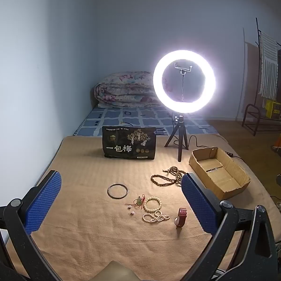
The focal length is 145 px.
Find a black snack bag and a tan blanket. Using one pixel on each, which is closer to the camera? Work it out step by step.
Black snack bag: pixel (129, 143), depth ≈ 62.7 cm
Tan blanket: pixel (84, 237), depth ≈ 31.6 cm
Comparison: 31.6 < 62.7
Answer: tan blanket
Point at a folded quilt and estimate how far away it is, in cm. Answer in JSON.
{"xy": [126, 90], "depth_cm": 130.4}
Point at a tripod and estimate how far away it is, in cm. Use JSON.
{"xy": [180, 134], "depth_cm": 61.1}
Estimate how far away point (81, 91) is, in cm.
108.6
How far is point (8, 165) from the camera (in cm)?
36.0
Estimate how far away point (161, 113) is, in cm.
121.3
